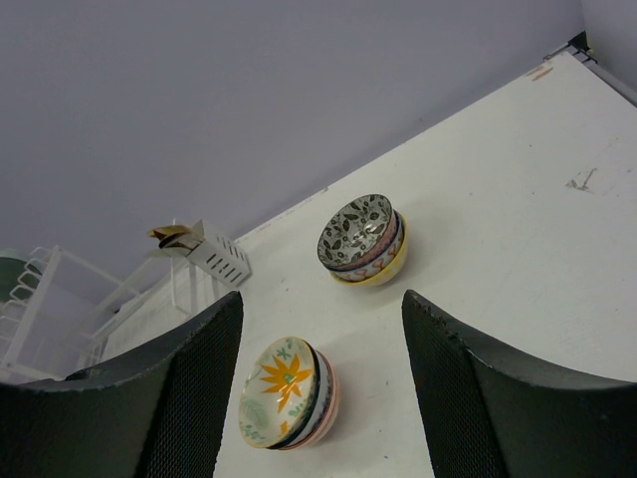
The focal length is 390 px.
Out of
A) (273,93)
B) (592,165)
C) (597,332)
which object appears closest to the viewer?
(597,332)

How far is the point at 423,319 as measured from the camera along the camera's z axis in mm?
119

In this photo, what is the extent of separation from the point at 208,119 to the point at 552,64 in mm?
554

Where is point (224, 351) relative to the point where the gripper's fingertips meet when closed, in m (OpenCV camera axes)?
(-0.031, 0.015, -0.027)

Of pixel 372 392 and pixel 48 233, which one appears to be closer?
pixel 372 392

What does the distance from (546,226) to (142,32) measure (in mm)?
609

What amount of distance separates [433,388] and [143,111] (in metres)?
0.698

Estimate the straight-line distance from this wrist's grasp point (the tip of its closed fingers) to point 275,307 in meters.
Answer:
0.500

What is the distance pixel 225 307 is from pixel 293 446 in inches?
12.77

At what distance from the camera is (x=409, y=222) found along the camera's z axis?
56.8 cm

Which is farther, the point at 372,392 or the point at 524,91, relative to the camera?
the point at 524,91

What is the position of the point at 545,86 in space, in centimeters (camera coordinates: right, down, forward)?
(31.9, -23.1, 56.3)

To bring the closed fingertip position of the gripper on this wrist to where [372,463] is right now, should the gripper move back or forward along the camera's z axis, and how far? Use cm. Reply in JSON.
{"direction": "forward", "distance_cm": 25.1}

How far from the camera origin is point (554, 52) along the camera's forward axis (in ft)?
2.005

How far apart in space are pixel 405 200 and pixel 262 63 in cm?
31.0

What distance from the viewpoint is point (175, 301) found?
82.1 cm

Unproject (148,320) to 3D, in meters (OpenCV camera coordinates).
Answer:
(-0.397, 0.167, 0.869)

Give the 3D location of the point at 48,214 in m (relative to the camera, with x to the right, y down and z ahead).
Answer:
(-0.577, -0.064, 0.803)

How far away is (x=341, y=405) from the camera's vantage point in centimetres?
46.0

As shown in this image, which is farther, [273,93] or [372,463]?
[273,93]

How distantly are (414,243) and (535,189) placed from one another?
0.535 ft

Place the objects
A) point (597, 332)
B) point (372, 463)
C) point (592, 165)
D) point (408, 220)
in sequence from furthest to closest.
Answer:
point (408, 220), point (592, 165), point (372, 463), point (597, 332)

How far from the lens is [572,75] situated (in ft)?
1.788

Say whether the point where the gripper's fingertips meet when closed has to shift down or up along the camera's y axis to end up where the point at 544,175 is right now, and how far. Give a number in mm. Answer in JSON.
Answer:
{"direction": "up", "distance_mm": 103}

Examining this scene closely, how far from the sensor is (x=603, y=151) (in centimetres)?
44.8

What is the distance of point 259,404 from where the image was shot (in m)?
0.457

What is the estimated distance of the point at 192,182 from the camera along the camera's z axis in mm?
767
